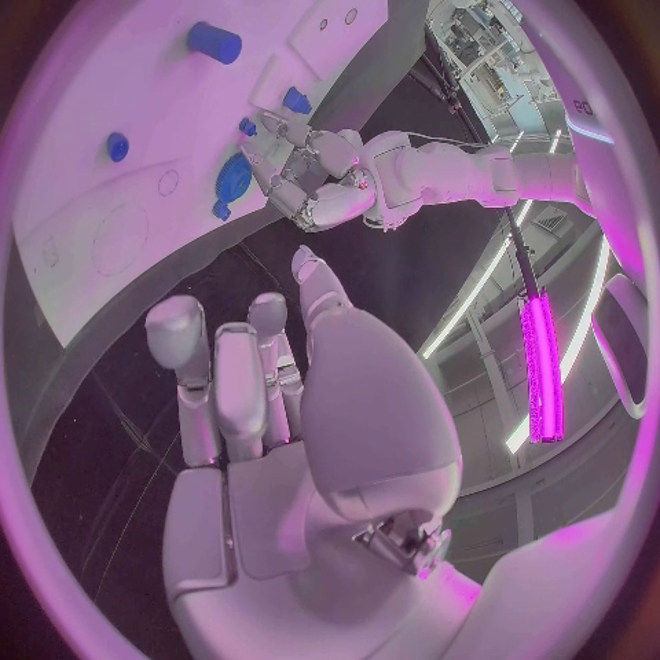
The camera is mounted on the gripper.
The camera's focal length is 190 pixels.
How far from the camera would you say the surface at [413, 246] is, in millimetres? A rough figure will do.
915 millimeters
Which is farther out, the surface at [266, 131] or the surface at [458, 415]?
the surface at [458, 415]
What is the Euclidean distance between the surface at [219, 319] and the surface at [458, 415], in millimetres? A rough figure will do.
2792 millimeters
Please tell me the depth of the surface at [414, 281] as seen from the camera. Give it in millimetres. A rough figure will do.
1006 millimeters
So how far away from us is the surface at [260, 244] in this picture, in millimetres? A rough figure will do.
857 millimeters
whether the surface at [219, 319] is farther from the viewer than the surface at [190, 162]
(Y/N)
Y
